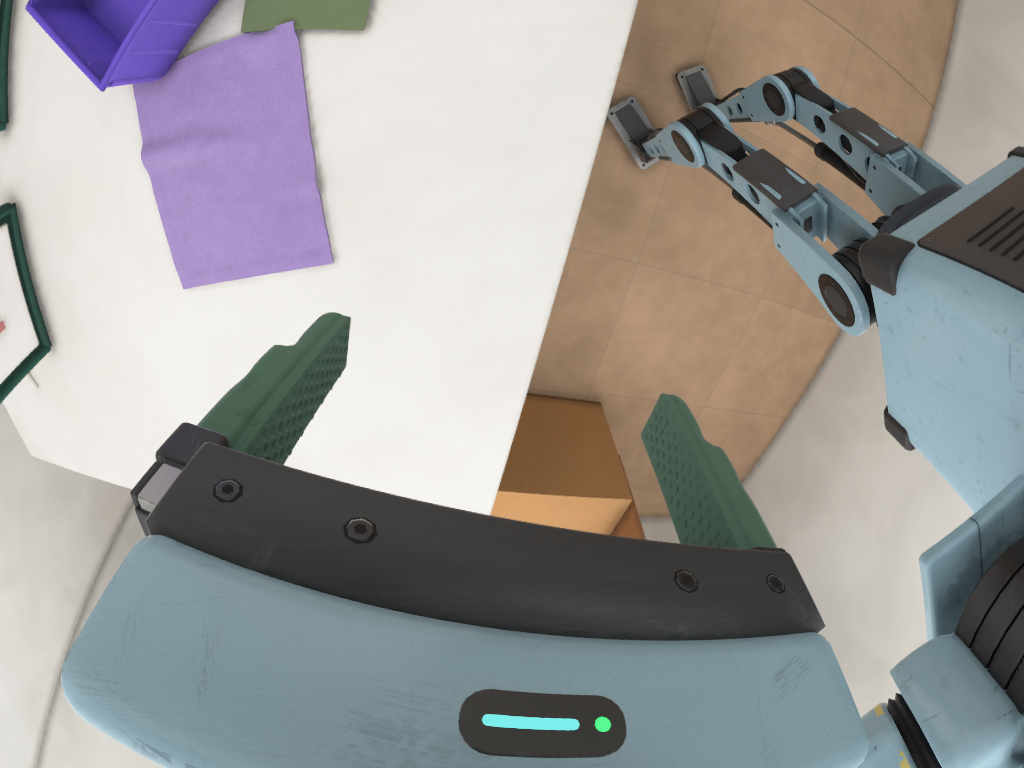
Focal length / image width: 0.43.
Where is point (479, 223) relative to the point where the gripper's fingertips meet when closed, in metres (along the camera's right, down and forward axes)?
(-0.032, -0.169, 0.298)

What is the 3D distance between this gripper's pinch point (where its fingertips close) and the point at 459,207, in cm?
34.3

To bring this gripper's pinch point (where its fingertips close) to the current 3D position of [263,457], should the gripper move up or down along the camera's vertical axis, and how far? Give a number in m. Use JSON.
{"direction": "down", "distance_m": 0.018}

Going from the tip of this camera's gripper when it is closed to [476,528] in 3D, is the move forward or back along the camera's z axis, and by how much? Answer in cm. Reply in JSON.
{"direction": "back", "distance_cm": 9.0}

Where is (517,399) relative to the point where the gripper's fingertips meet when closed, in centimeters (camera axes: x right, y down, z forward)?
(1.0, 2.3, 44.8)

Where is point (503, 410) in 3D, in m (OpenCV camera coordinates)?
(-0.012, 0.036, 0.611)

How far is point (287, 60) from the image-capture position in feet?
1.038

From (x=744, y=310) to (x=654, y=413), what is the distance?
58.12 inches

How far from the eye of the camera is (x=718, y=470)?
117mm

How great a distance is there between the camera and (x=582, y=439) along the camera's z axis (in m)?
1.414

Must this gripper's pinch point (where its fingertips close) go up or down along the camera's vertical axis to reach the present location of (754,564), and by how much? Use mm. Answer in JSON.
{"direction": "down", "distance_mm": 35}

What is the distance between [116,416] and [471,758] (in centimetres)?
88.2

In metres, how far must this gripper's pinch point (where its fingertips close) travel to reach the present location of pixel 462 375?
0.422

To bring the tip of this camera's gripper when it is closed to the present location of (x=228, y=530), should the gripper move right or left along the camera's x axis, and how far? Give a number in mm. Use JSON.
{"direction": "left", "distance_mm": 35}

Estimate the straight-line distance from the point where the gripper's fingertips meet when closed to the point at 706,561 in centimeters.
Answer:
9.8

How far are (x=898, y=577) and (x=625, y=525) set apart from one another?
3.402 ft

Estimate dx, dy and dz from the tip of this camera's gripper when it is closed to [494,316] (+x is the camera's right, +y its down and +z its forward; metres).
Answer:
(-0.018, -0.078, 0.368)

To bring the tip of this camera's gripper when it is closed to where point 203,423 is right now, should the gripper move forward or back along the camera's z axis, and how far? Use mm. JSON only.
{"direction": "back", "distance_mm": 74}

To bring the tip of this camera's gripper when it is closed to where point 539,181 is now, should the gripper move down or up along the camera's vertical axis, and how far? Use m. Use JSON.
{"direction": "up", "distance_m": 0.207}

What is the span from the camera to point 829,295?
1.498 ft
